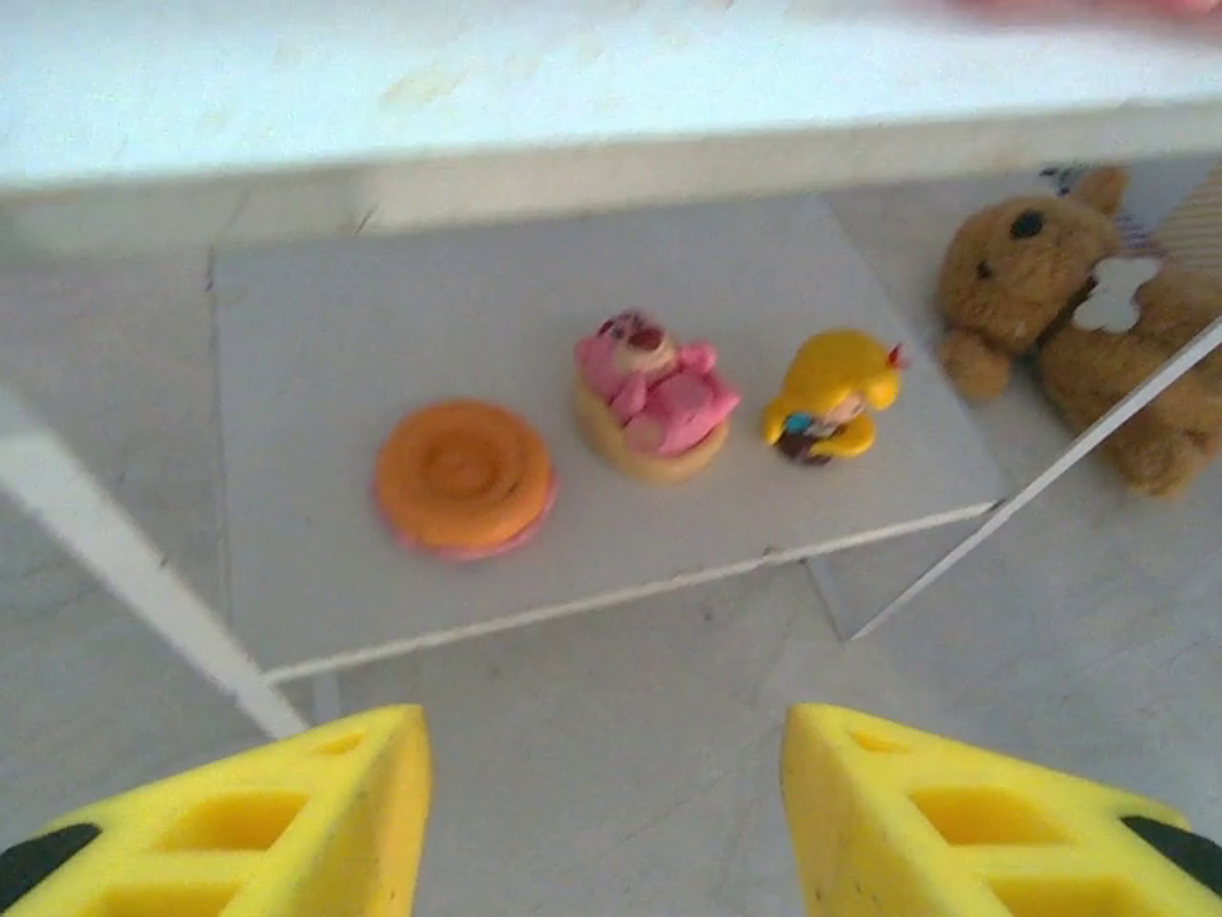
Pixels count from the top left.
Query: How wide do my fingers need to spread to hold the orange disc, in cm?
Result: 5.7 centimeters
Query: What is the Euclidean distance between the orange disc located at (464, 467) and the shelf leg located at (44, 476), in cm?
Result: 13.7 centimeters
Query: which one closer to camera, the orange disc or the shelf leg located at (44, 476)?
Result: The shelf leg
